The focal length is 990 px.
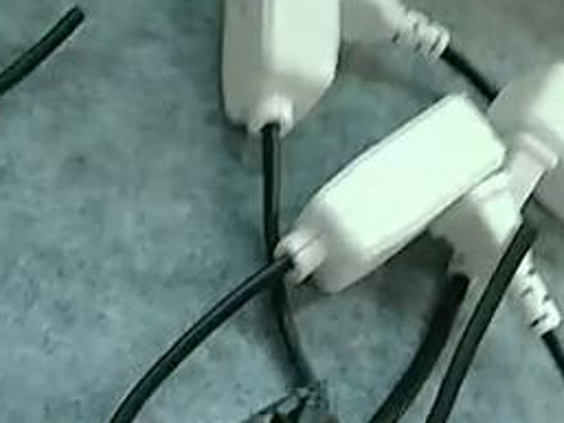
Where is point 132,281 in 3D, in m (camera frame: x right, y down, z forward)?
(-0.034, 0.016, 0.231)

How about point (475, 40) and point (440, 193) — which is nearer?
point (440, 193)

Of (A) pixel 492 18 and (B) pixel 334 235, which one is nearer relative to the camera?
(B) pixel 334 235

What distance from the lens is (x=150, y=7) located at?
279 millimetres

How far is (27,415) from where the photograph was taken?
206 millimetres

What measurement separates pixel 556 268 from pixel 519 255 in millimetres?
51

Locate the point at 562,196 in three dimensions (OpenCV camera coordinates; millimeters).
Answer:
(76, -4, 263)

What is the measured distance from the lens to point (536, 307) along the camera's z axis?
0.23 meters

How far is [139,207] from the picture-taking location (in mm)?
242

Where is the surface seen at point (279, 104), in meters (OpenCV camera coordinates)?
(0.000, -0.026, 0.241)

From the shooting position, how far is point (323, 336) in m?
0.24

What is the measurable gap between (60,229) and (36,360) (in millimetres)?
33

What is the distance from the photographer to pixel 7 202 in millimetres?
233

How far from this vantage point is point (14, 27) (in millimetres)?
261

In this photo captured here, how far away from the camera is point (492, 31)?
316mm

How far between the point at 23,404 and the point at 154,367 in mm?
27

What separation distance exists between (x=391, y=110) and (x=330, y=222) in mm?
78

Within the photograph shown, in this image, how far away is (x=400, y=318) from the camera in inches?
9.68

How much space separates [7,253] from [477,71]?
14.2 cm

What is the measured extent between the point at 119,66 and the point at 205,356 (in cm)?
8.3
